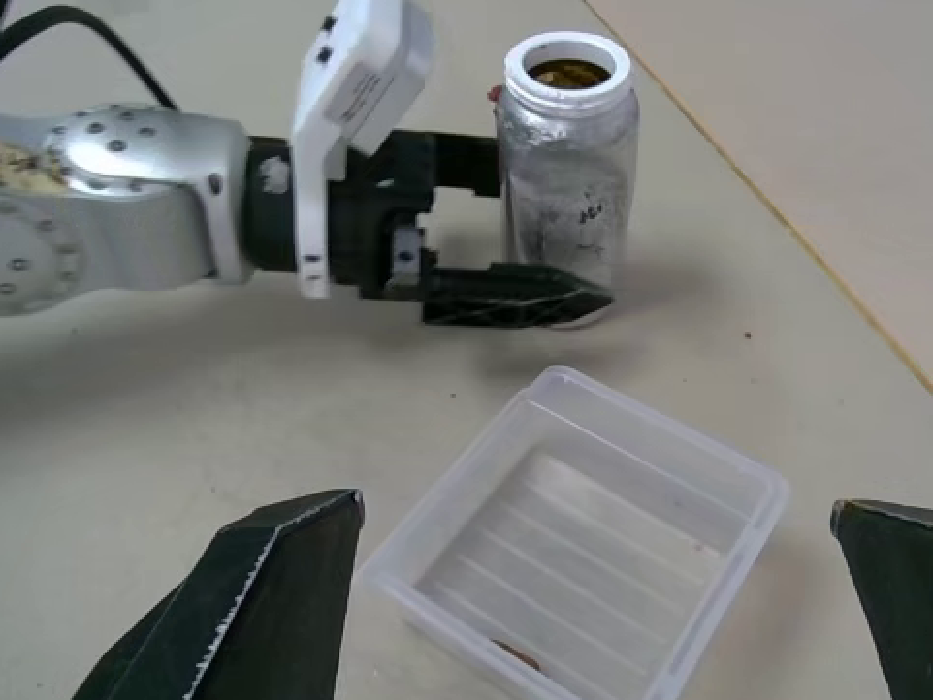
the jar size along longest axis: 93 mm
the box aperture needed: 110 mm
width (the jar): 56 mm
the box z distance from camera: 282 mm
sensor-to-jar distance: 292 mm
